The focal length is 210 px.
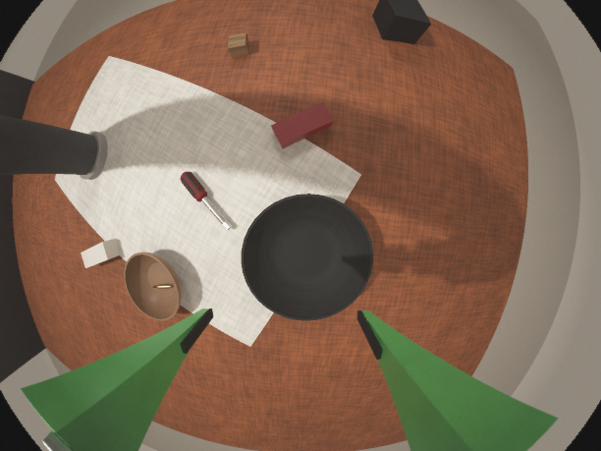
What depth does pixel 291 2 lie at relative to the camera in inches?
9.01

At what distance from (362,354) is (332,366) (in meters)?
0.06

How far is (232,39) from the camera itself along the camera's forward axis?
216 millimetres

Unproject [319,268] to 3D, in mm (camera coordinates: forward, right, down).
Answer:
(281, 25, 57)

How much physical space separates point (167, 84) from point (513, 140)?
659 millimetres

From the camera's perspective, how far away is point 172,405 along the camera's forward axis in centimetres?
33.2

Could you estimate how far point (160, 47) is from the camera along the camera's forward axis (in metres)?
0.23

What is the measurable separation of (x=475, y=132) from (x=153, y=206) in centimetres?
54.6

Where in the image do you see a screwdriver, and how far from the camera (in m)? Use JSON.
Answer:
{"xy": [201, 196], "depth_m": 0.253}

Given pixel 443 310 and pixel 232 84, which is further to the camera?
pixel 443 310

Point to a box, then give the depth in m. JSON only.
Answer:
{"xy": [400, 19], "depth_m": 0.183}

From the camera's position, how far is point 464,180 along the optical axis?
0.898 ft

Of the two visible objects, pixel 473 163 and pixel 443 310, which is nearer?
pixel 473 163

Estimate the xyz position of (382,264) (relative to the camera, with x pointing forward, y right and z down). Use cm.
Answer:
(28.8, 11.7, 5.6)

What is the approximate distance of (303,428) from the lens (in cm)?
34.0

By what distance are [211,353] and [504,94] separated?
786mm

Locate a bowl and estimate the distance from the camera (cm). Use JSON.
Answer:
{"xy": [306, 256], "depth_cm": 27.8}

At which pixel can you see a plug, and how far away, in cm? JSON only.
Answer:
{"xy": [163, 286], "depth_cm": 27.4}

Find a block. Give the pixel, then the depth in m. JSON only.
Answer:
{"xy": [301, 125], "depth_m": 0.239}

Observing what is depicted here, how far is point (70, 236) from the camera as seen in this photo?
274 mm

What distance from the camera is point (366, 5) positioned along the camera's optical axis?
229mm
